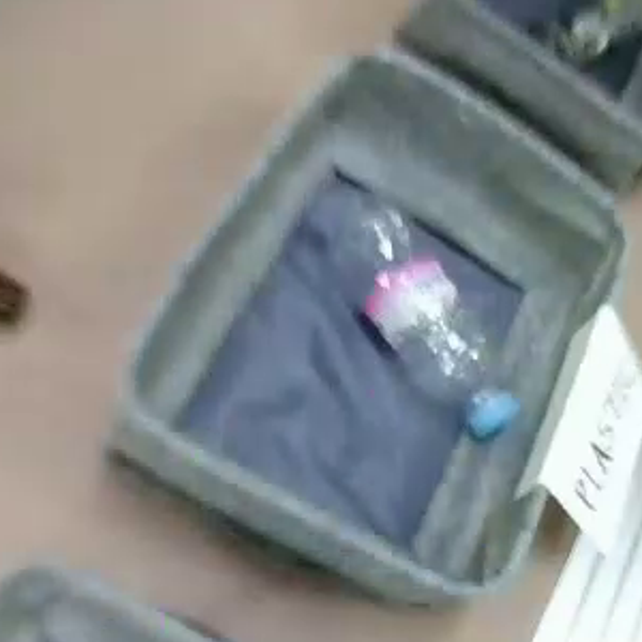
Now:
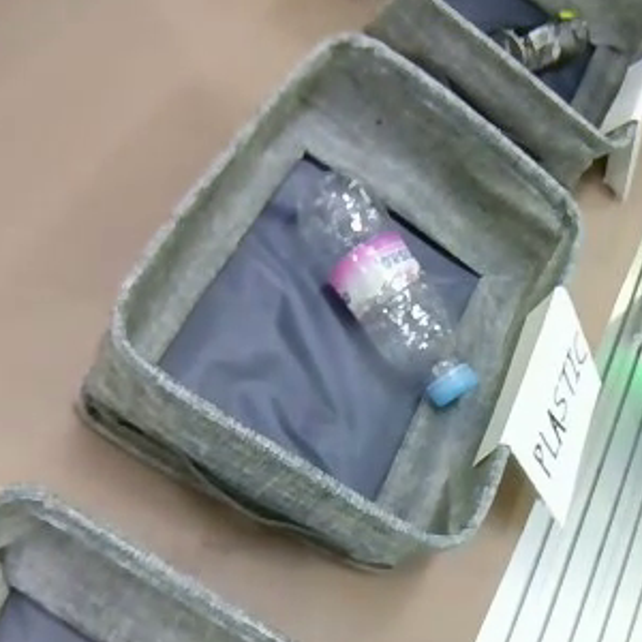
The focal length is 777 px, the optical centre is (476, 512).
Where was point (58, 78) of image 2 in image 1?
[76, 103]
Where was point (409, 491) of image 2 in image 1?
[447, 527]
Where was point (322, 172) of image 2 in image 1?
[353, 190]
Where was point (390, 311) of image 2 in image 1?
[426, 341]
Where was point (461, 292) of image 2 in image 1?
[504, 309]
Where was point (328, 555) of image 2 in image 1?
[363, 596]
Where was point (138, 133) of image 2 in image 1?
[160, 157]
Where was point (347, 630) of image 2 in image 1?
out of view
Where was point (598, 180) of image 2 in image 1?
out of view
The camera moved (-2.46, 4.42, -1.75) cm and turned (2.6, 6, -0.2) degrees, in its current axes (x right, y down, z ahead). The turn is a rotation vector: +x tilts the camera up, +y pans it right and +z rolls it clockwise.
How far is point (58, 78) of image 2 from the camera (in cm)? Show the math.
Match in image 1: (76, 103)
Lens distortion: too large to triangulate
Depth ~ 44.4 cm
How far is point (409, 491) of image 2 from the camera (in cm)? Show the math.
Match in image 1: (447, 527)
Lens distortion: small
Corrected for the turn = (447, 527) rotated by (-2.6, -6, 0.2) degrees = (365, 562)
Parallax in y = 562 - 491 = 71 px
Pixels from centre = 562 - 512 = 50 px
Depth = (focal length * move down - pixels from centre * move ahead) / parallax = (777 * 4.42 - 50 * (-1.75)) / 71 = (3434.34 - (-87.5)) / 71 = 3521.84 / 71 = 49.6 cm
